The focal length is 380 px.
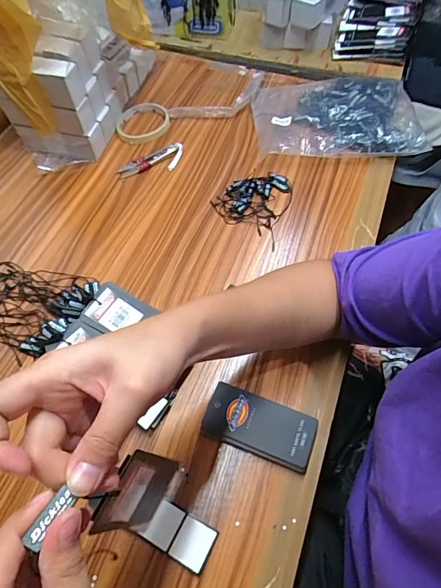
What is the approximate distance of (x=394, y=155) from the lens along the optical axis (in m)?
0.564

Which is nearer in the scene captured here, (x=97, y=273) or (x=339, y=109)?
(x=97, y=273)

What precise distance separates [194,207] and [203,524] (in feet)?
1.286

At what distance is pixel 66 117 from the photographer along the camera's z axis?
0.539 metres

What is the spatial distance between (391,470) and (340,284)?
160 mm

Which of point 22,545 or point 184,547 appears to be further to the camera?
point 184,547

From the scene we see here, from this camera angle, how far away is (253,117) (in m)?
0.638

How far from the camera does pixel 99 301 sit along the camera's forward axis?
40.8 centimetres

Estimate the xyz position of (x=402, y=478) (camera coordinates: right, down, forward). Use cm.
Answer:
(13.5, 13.8, 27.9)

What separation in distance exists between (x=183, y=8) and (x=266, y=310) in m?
0.688

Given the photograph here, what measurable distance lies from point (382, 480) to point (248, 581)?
0.147 m

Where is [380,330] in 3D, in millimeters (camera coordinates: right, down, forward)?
(142, 33, 337)

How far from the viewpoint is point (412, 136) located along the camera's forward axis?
0.559m

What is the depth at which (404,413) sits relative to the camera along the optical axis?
0.303m

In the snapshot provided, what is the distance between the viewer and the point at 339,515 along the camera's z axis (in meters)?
0.410

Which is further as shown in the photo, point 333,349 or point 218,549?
point 333,349

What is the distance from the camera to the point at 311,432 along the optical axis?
1.225 feet

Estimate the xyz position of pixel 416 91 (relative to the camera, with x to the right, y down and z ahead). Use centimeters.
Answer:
(53.7, -55.5, 105.2)

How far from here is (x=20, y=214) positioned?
1.788 feet

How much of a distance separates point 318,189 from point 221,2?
0.419 meters

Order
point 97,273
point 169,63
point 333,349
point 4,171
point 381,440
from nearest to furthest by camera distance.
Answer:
point 381,440 → point 333,349 → point 97,273 → point 4,171 → point 169,63

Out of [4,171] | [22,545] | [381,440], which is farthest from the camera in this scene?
[4,171]

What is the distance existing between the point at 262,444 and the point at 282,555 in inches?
3.67
